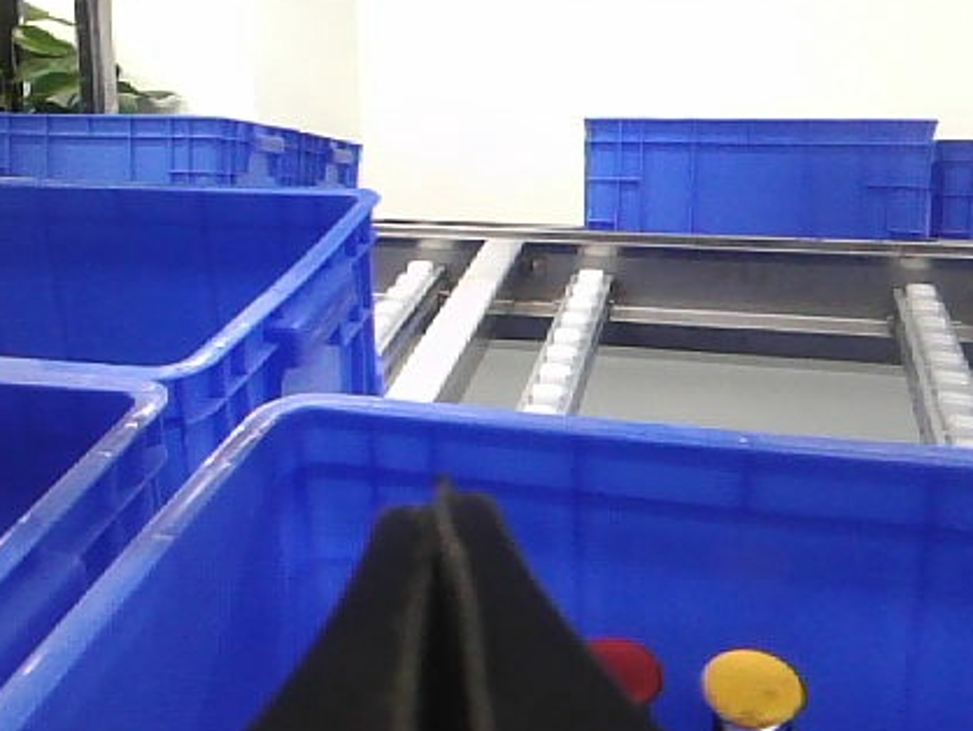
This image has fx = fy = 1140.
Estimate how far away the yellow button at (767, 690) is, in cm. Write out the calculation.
Real size ~ 3.9 cm
Edges: (704, 690), (804, 690)
Size in the image = 804 - 704 = 100 px
Distance from the camera = focal length * real size / size in the image = 1140 * 3.9 / 100 = 44.5 cm
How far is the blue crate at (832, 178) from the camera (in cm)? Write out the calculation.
Real size ~ 41.4 cm
Edges: (588, 172), (930, 181)
Size in the image = sqrt((930 - 588)**2 + (181 - 172)**2) = 342 px
Distance from the camera = focal length * real size / size in the image = 1140 * 41.4 / 342 = 138.0 cm
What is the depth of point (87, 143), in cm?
166.9
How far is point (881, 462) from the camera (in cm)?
45.8
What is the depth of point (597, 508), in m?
0.499
